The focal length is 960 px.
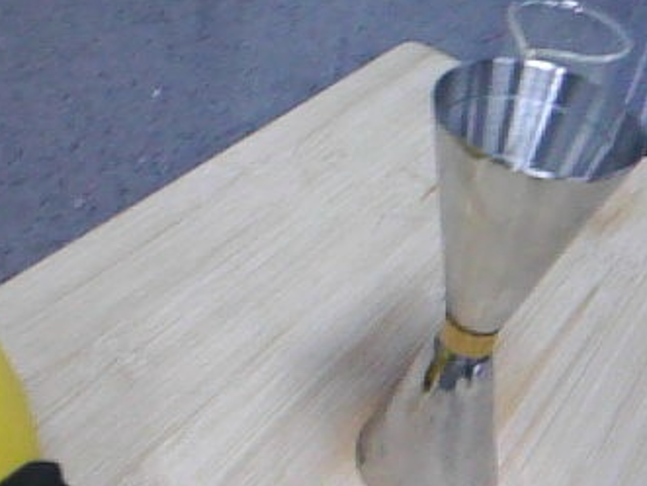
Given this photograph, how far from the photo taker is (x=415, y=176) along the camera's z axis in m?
0.386

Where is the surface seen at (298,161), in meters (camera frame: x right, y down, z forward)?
(-0.010, -0.032, 0.383)

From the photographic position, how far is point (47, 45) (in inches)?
18.02

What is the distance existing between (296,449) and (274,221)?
0.103 metres

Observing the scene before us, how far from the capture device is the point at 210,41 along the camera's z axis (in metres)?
0.484

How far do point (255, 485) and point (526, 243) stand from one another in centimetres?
10.4

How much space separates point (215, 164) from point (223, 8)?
0.169 m

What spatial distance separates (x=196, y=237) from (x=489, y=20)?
0.286m

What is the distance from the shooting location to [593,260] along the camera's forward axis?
14.09 inches

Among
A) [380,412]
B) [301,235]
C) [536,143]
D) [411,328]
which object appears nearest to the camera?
[536,143]

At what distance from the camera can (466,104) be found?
219 millimetres

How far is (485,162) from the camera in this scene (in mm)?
198

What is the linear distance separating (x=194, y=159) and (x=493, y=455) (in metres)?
0.197

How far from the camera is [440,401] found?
0.250 meters

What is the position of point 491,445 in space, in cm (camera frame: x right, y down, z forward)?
(4.6, 5.6, 26.2)

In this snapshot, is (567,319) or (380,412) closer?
(380,412)

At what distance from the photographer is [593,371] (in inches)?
12.22

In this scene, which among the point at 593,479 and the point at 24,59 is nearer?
the point at 593,479

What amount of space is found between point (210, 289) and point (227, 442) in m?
0.063

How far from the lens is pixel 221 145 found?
16.39 inches

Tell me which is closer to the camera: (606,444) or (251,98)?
(606,444)

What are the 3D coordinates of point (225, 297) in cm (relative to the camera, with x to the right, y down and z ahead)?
(-3.1, 1.8, 31.6)

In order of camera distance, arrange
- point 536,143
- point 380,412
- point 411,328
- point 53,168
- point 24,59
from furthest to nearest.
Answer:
point 24,59, point 53,168, point 411,328, point 380,412, point 536,143
